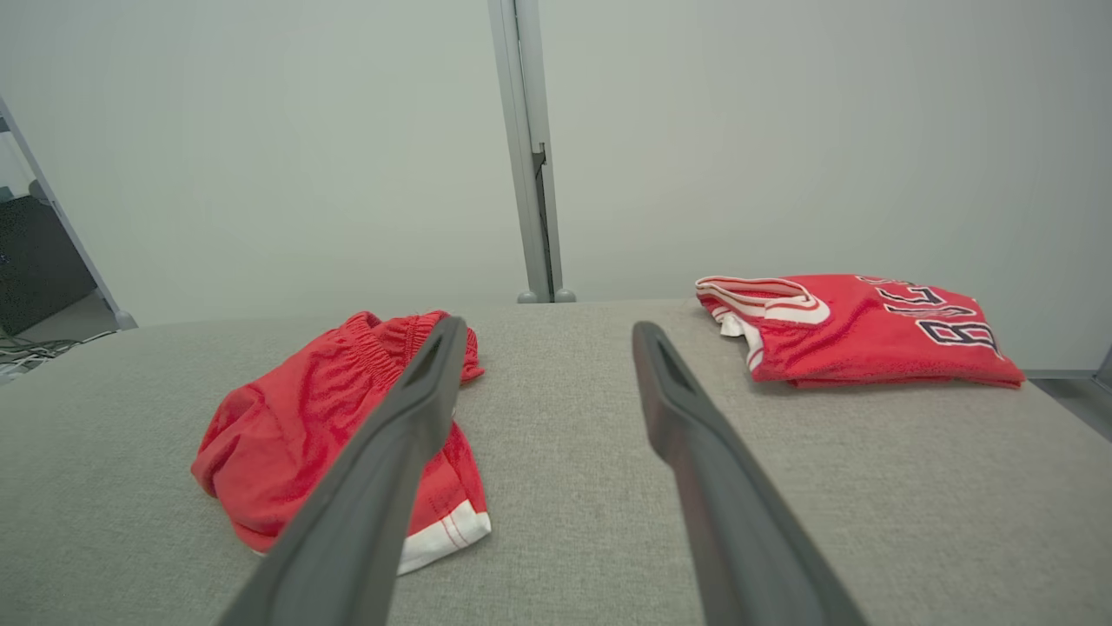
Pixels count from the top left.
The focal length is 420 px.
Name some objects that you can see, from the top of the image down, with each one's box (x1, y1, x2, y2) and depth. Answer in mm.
folded red jersey: [697, 275, 1025, 388], 308 mm
folded red jersey: [191, 311, 491, 574], 232 mm

